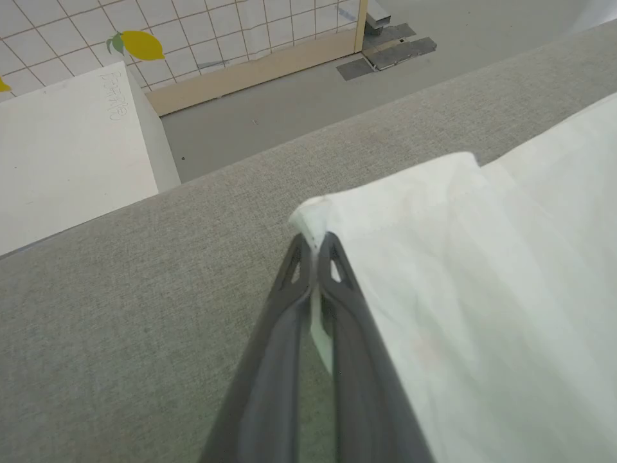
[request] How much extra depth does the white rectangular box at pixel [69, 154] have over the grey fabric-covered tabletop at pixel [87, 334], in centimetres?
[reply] roughly 30.9 cm
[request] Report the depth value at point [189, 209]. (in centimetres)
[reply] roughly 17.2 cm
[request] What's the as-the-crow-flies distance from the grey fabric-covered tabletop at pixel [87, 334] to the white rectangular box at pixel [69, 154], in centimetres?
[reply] roughly 43.0 cm
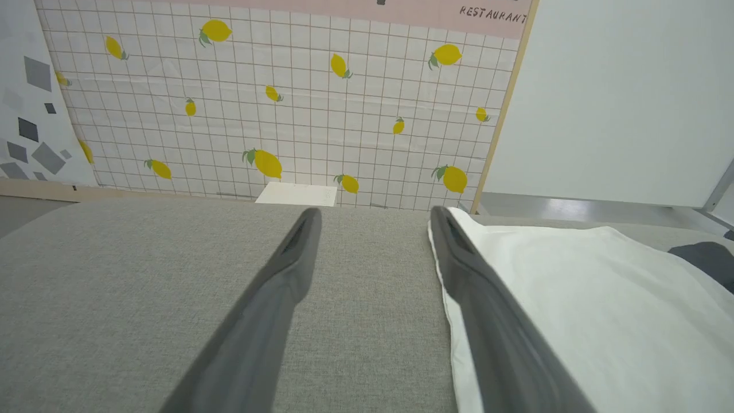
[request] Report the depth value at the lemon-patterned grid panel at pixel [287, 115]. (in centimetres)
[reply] roughly 81.5 cm
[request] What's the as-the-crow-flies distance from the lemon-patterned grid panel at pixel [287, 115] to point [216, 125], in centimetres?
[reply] roughly 21.7 cm
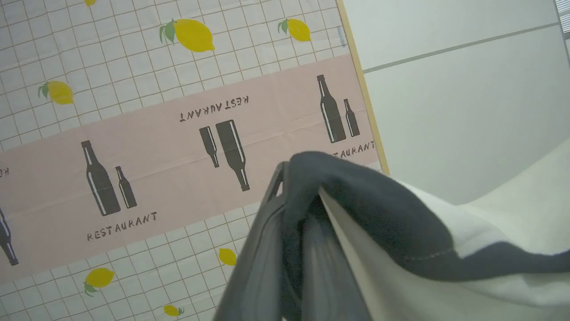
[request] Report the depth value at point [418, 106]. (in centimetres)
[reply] roughly 62.9 cm
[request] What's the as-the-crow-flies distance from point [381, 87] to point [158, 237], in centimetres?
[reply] roughly 64.5 cm
